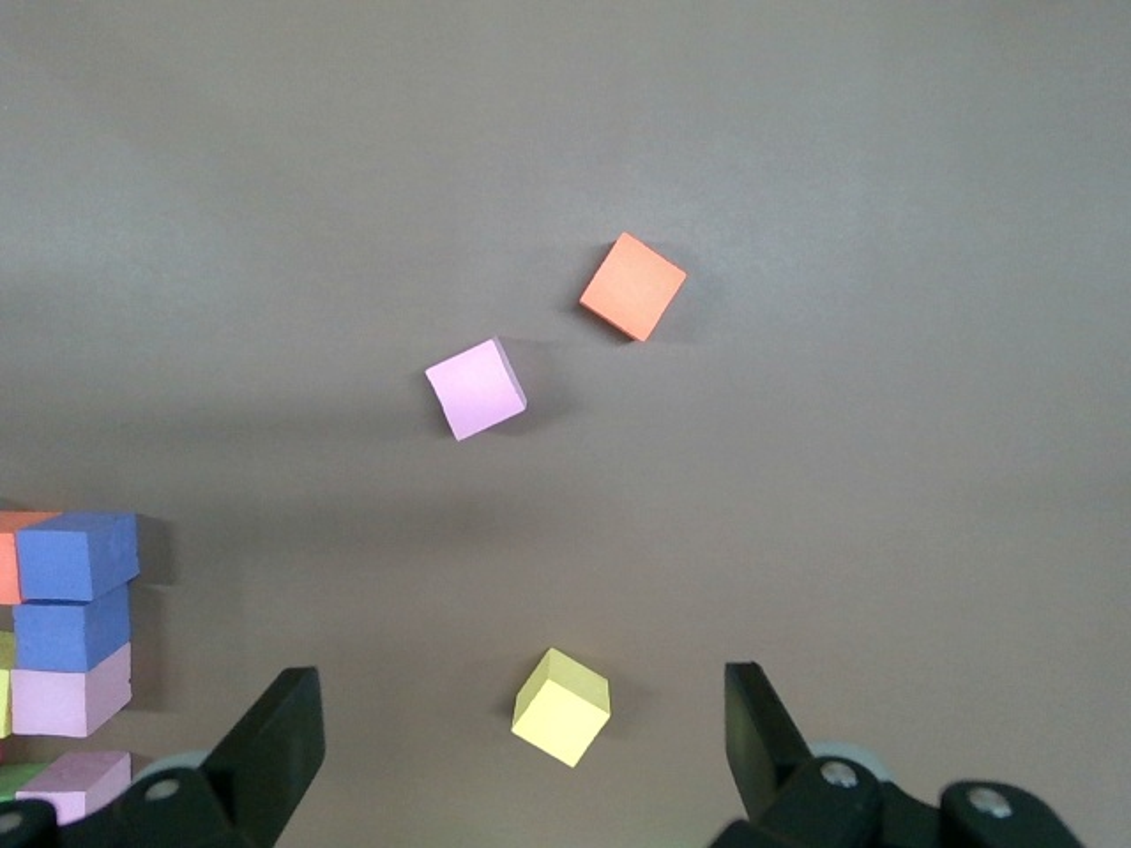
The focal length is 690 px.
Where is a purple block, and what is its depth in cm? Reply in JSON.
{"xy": [478, 387], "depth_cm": 53.1}
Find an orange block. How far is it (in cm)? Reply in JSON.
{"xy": [633, 283], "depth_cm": 51.9}
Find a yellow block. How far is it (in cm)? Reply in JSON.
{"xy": [562, 711], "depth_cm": 57.9}
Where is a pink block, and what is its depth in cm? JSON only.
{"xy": [53, 702], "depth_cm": 56.6}
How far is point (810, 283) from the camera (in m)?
0.577
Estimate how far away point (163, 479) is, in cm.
60.8
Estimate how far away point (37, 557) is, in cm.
54.4
